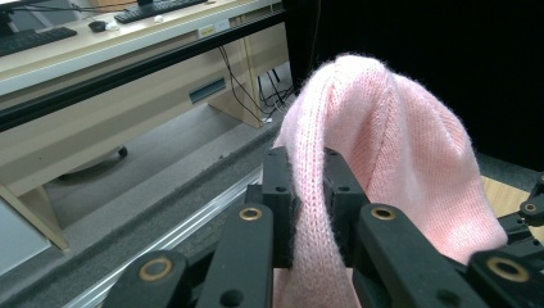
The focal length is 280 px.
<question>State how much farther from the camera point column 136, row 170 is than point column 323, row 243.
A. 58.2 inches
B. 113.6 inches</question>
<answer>A. 58.2 inches</answer>
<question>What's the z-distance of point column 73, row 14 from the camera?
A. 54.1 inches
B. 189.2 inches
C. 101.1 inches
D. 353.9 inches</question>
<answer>A. 54.1 inches</answer>
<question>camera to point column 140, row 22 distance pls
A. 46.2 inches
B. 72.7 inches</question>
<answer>A. 46.2 inches</answer>
